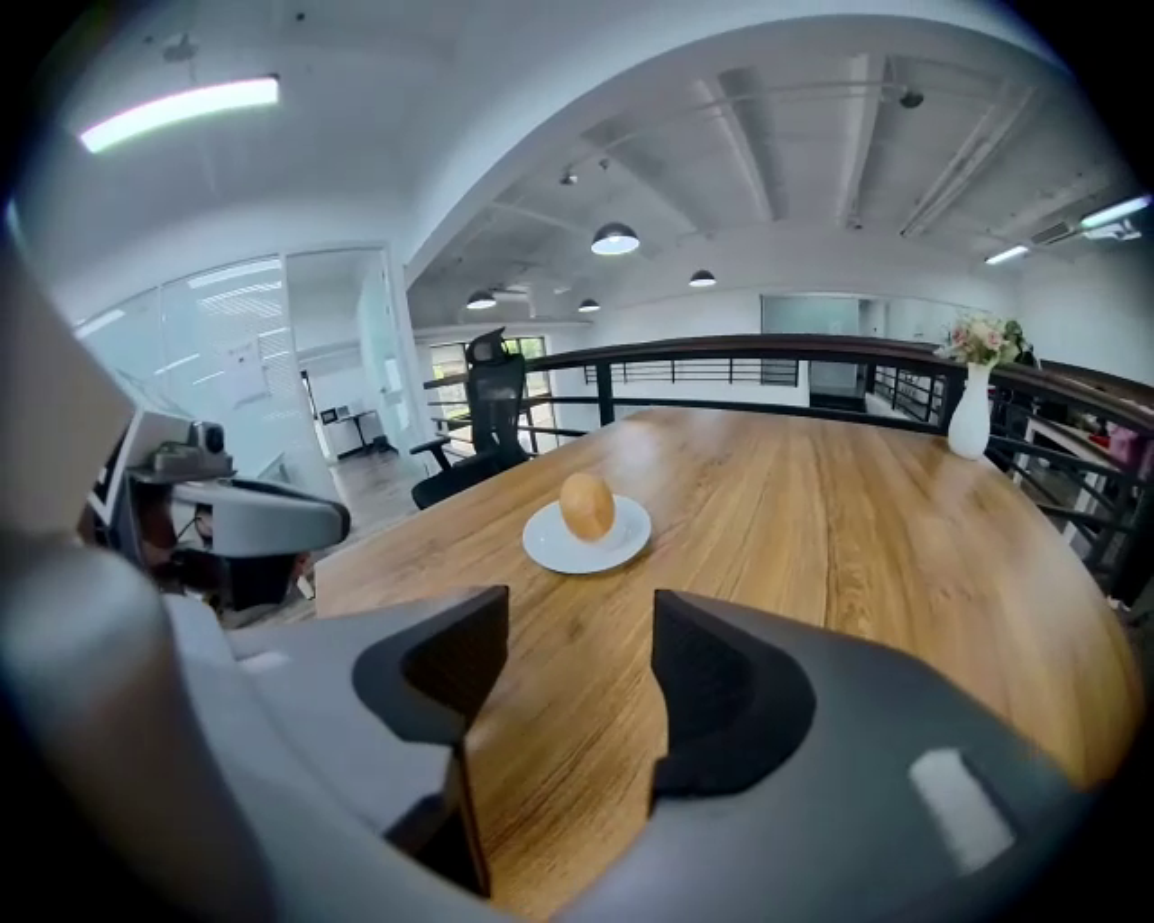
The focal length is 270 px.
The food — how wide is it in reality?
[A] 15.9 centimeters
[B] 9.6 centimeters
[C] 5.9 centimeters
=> C
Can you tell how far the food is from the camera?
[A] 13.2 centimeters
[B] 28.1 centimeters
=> B
